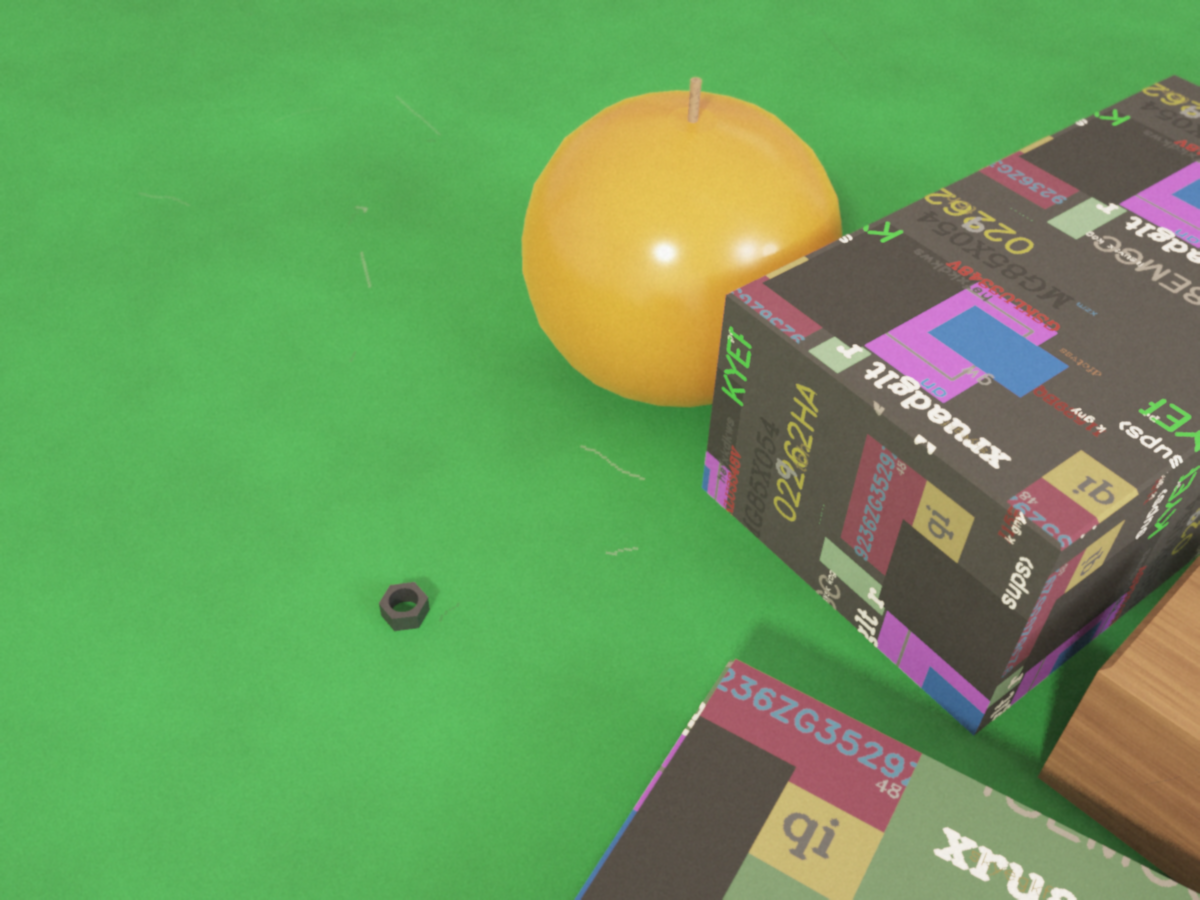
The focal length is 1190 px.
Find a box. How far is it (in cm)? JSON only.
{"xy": [984, 405], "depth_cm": 23.1}
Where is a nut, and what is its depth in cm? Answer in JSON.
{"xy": [401, 596], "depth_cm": 27.1}
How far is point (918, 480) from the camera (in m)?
0.229
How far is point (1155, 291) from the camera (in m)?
0.257
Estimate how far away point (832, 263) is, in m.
0.262
